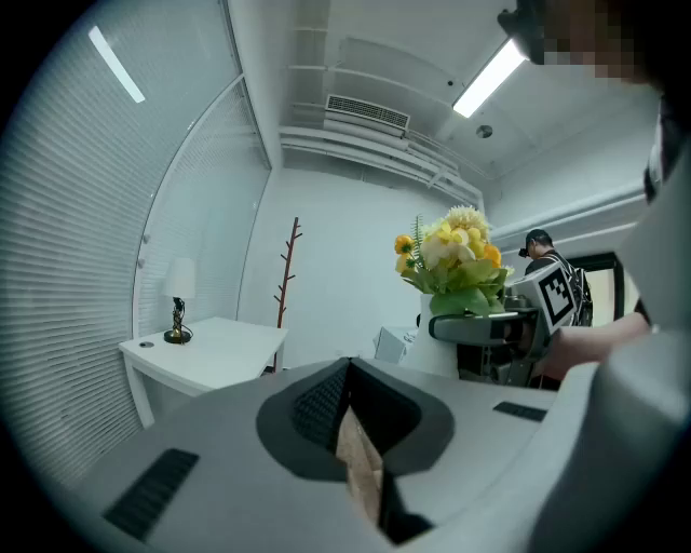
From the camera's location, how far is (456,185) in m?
2.01

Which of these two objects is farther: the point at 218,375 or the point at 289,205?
the point at 289,205

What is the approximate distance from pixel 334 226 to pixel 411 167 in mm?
1310

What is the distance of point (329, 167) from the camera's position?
206.5 centimetres

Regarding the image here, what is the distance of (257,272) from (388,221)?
181.2 cm

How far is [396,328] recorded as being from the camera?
195.3cm

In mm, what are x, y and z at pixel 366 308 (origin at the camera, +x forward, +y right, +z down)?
(2013, 253, 407)

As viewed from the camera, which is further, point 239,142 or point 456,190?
point 456,190

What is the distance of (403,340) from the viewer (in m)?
1.51

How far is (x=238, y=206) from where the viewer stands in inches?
48.50

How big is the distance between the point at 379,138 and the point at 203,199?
1.85m

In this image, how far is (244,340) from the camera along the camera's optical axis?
31.71 inches

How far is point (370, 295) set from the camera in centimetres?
203.0

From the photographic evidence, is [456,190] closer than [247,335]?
No

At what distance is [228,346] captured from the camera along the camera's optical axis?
2.233 ft

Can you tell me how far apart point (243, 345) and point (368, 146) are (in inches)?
88.19

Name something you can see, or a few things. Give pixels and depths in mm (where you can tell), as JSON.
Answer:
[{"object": "bare coat stand", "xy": [287, 266], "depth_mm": 1488}, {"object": "small lamp", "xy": [178, 302]}, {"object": "bouquet", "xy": [458, 254]}, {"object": "table", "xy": [209, 351], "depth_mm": 566}]

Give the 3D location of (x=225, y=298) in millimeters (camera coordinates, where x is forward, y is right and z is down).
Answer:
(1257, -1086, 203)
